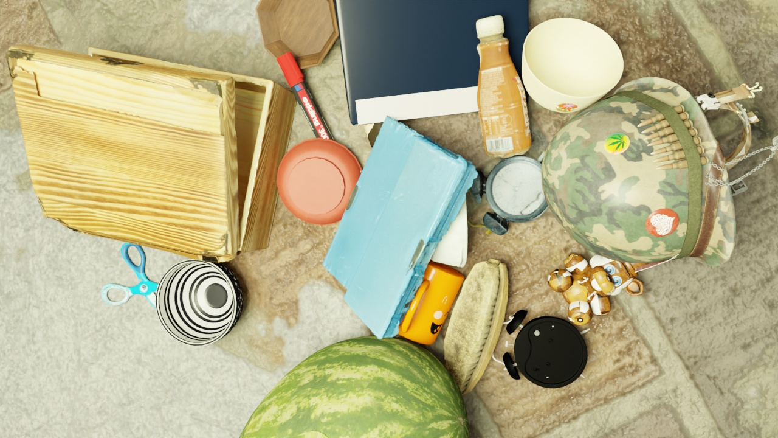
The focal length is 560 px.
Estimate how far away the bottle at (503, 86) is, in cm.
68.7
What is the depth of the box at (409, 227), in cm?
68.5
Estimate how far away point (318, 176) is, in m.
0.741
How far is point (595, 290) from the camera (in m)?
0.661
